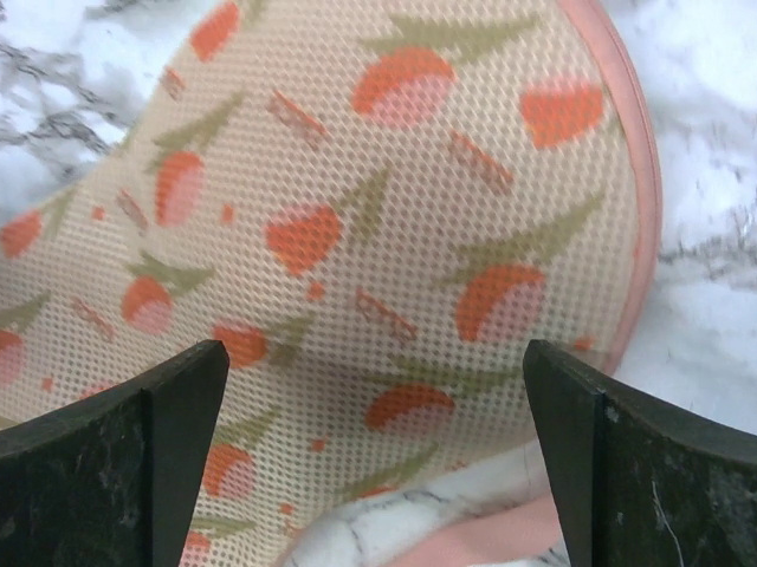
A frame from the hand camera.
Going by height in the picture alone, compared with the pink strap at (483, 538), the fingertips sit higher.
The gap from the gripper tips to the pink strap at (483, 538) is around 0.104 metres.
